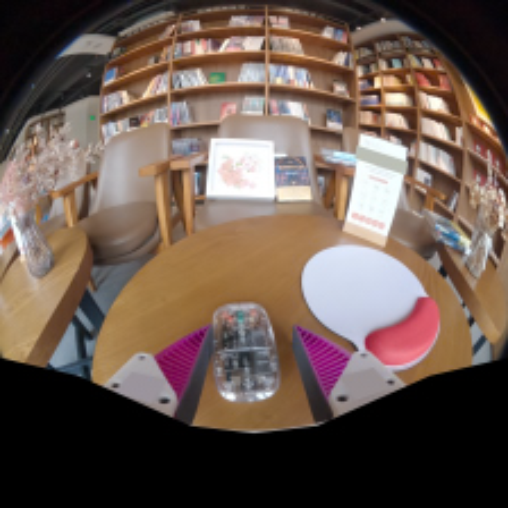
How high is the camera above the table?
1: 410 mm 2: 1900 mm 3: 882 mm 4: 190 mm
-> 4
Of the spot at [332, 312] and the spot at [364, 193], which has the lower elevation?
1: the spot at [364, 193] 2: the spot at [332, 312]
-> 2
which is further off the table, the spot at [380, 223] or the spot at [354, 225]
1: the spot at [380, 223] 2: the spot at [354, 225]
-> 1
